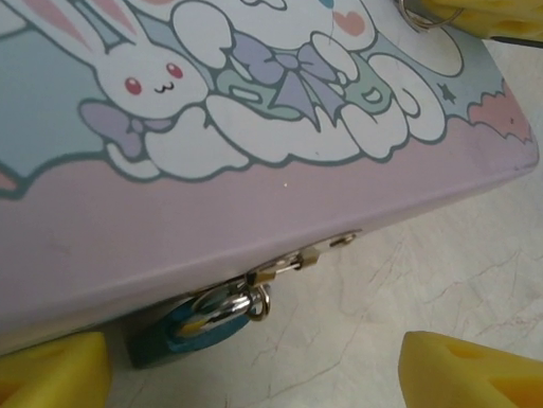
**Estimate the real-world distance between the spot at (539, 318) and the spot at (492, 144).**
175 millimetres

**Estimate the real-world distance between the spot at (522, 103) and the spot at (503, 151).**
305 millimetres

**Estimate the real-world distance between the spot at (415, 52) and the spot at (527, 18).**
27 millimetres

**Which is the closer of the two, the spot at (527, 18) or the spot at (522, 103)?**
The spot at (527, 18)

**If I'm looking through this camera, how far away is the spot at (539, 318)?**
228 millimetres

**How far off is the spot at (492, 144) from whoever took this picture?**
98 millimetres

**What's the depth of the spot at (76, 350) in this frame?**
79 millimetres

